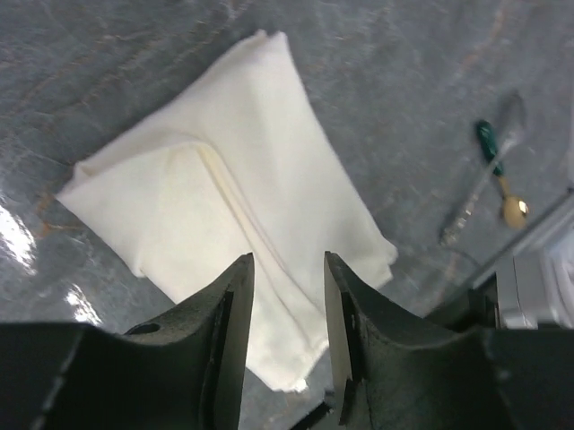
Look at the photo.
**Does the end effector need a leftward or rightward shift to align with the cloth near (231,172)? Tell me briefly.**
I'd say left.

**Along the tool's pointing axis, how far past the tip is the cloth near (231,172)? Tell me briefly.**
The cloth near (231,172) is 10.3 cm ahead.

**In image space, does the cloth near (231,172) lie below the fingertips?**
No.

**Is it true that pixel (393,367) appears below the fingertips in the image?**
Yes.

